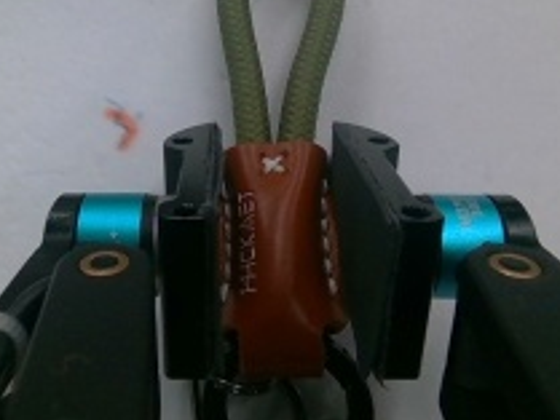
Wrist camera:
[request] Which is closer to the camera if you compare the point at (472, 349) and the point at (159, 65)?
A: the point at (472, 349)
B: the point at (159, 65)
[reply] A
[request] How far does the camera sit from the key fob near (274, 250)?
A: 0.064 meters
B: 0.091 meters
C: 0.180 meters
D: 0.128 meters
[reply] B
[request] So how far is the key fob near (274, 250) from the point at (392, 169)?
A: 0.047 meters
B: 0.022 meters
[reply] B
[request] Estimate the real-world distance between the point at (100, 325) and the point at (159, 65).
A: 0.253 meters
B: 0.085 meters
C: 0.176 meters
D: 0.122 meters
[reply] B
